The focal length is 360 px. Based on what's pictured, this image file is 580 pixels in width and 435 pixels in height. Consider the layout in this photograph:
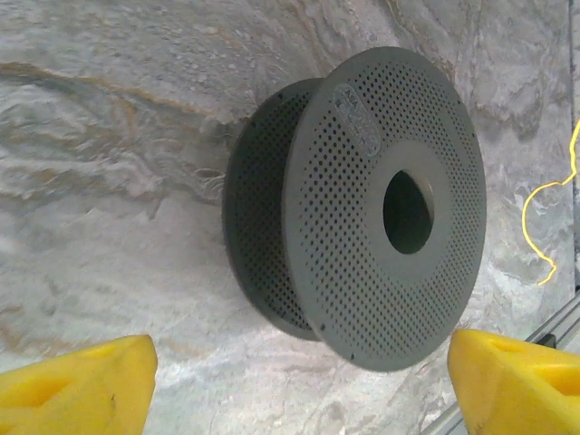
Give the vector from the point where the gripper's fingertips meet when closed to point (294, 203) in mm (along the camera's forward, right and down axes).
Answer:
(74, -1, -42)

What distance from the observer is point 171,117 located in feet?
0.65

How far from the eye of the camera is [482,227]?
0.918 feet

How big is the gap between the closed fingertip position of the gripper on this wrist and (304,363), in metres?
0.18

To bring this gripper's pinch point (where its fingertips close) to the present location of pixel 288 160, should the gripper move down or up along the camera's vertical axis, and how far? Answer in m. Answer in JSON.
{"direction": "up", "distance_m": 0.062}

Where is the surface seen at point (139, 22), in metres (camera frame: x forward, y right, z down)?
(0.187, -0.082, -0.104)

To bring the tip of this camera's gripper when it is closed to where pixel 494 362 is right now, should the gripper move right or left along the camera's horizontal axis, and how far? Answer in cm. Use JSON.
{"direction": "right", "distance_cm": 4.0}

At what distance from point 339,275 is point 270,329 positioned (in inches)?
3.20

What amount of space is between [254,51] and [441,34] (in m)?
0.23

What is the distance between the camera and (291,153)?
0.546ft

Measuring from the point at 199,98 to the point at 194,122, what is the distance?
0.01 metres

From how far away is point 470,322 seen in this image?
1.337 ft

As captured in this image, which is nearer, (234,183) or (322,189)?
(322,189)

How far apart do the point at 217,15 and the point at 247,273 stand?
0.521 ft

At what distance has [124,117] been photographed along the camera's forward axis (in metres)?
0.18

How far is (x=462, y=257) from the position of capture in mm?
262

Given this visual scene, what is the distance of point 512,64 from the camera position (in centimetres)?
46.2

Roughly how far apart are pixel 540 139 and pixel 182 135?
544mm

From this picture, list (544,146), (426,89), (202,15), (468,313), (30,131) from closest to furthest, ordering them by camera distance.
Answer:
(30,131)
(202,15)
(426,89)
(468,313)
(544,146)

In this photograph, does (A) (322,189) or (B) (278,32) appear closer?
(A) (322,189)

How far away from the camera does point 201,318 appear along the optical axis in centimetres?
21.2

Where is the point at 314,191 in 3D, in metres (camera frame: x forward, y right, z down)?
(0.174, 0.010, -0.013)

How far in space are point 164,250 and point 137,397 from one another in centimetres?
12.1

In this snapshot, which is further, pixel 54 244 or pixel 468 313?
pixel 468 313

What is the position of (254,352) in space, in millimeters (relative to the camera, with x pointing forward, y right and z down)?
(235, -27, 89)

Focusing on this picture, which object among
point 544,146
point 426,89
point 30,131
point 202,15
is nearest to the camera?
point 30,131

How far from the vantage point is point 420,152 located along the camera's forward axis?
0.23 m
